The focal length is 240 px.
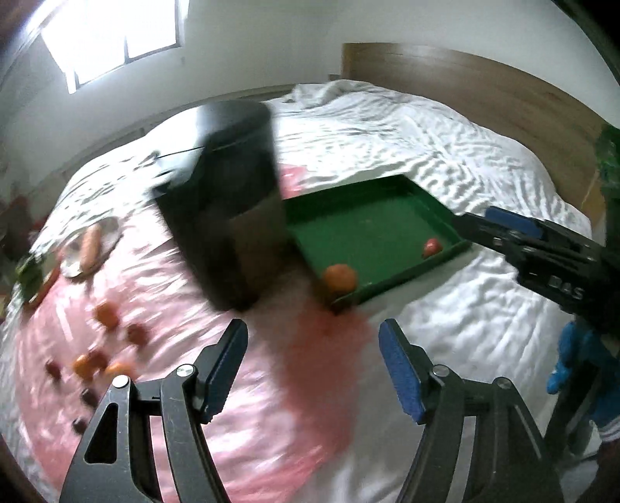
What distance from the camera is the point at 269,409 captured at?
192 mm

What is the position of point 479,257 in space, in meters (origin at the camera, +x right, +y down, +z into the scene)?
(0.287, -0.006, 0.334)

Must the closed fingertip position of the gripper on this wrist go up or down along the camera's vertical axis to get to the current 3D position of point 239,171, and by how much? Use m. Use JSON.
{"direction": "up", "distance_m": 0.107}

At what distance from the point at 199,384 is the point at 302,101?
1.362 m

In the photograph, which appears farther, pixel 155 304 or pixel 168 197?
pixel 155 304

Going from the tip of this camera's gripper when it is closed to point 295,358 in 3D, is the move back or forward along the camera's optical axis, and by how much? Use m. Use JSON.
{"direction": "forward", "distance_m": 0.106}

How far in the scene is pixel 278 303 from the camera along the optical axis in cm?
29.2

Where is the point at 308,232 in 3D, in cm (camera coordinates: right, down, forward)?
(-0.4, -4.7, 39.0)

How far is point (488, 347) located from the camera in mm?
216

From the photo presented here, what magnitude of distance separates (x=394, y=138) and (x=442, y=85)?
2.052ft

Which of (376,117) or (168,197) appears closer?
(168,197)

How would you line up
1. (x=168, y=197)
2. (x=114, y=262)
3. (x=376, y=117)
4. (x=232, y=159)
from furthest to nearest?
(x=376, y=117)
(x=114, y=262)
(x=232, y=159)
(x=168, y=197)

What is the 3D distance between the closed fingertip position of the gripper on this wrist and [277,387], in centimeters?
12.5

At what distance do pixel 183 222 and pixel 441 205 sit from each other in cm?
44.1

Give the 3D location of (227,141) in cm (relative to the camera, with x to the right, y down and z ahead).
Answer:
(-6.3, -9.0, 15.4)

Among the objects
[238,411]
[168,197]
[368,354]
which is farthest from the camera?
[368,354]

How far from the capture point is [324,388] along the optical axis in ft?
0.683

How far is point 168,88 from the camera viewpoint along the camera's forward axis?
1179 mm

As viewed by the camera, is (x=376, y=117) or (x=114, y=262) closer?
(x=114, y=262)

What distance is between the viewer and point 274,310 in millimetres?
286

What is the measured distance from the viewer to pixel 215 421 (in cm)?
18.1

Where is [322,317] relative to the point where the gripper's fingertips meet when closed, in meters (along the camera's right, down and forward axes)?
(0.014, 0.031, 0.142)

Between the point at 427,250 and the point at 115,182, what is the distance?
93.3 cm

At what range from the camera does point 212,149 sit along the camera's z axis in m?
0.148

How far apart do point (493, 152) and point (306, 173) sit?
0.637 meters

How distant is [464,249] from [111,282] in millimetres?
615

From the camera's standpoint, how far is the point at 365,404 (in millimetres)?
193
